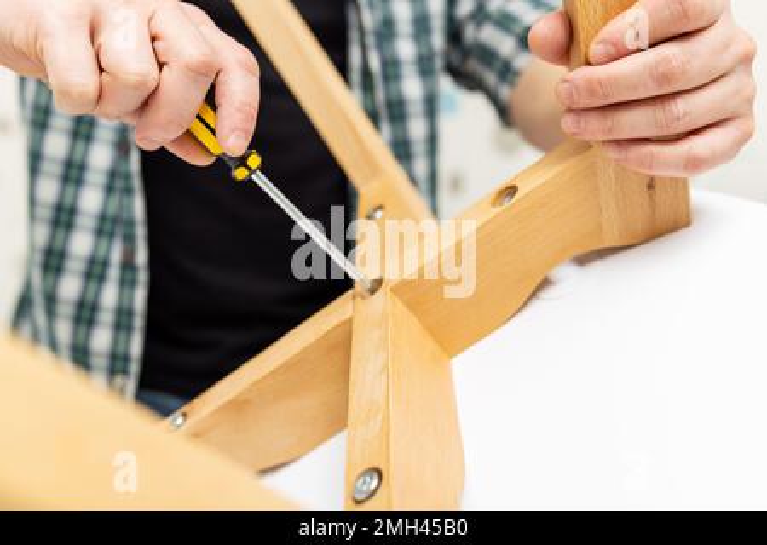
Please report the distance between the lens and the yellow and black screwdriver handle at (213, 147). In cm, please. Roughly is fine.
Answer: about 62 cm
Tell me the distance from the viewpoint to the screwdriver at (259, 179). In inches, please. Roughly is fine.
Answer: about 25 in
